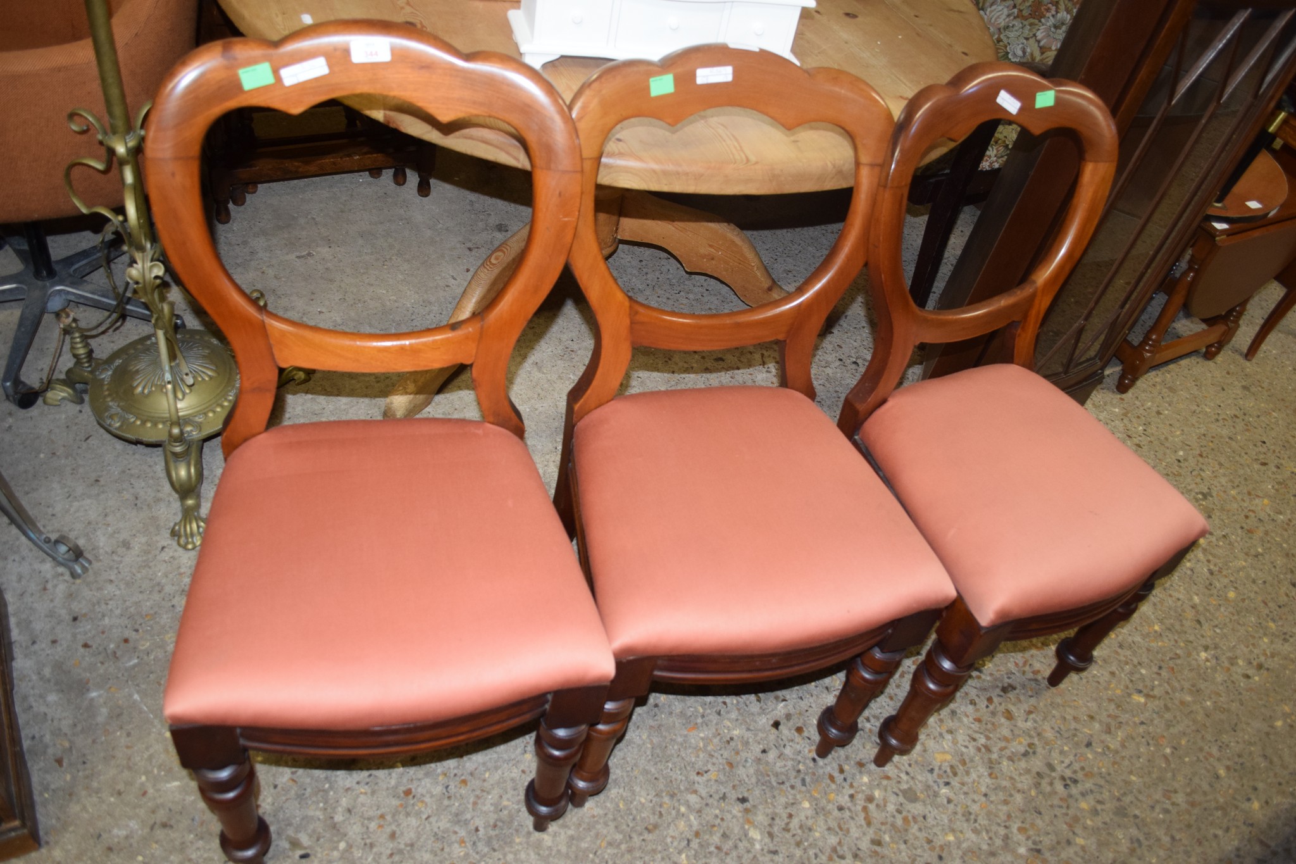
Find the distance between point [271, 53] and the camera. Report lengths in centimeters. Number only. 106
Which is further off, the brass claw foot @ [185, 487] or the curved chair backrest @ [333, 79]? brass claw foot
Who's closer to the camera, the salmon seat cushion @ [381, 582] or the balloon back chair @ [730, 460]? salmon seat cushion
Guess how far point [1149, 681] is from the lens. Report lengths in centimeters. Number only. 173
